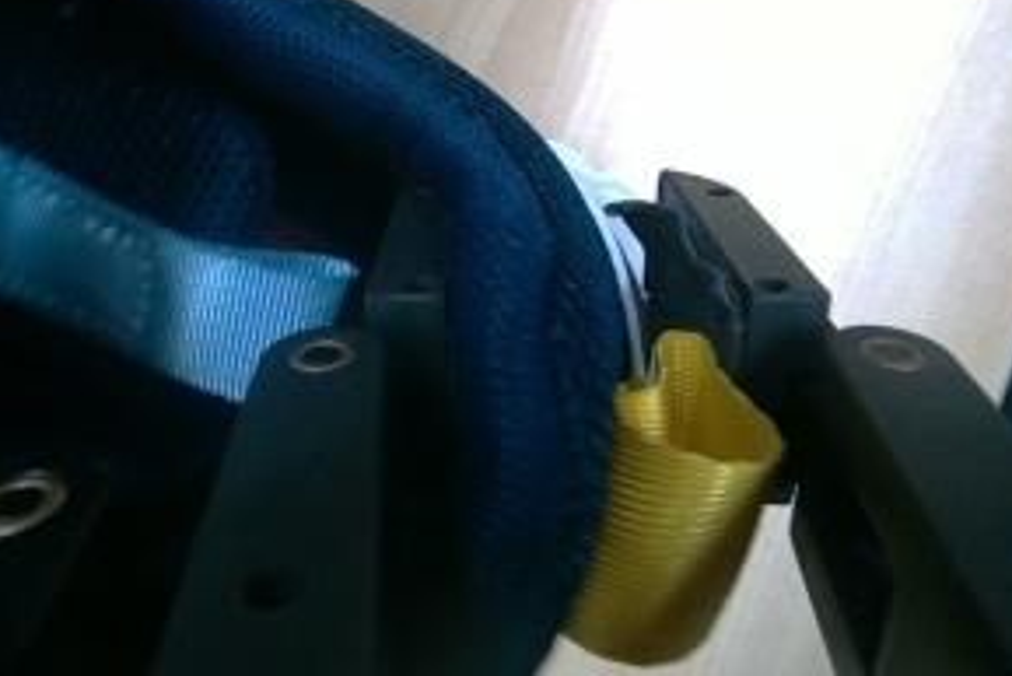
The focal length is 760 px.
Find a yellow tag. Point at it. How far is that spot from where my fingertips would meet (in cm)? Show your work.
Where the fingertips would meet: pixel (548, 223), depth ≈ 10.8 cm
Yellow tag: pixel (688, 495), depth ≈ 7.4 cm
Forward = object depth − fingertip depth = 7.4 − 10.8 = -3.4 cm
Right of the fingertips ≈ 1.2 cm
Down from the fingertips ≈ 2.8 cm
Distance = √(forward² + right² + down²) = √((-3.4)² + 1.2² + 2.8²) = 4.6 cm
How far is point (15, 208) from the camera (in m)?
0.111
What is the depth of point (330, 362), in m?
0.078
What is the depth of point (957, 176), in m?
0.163
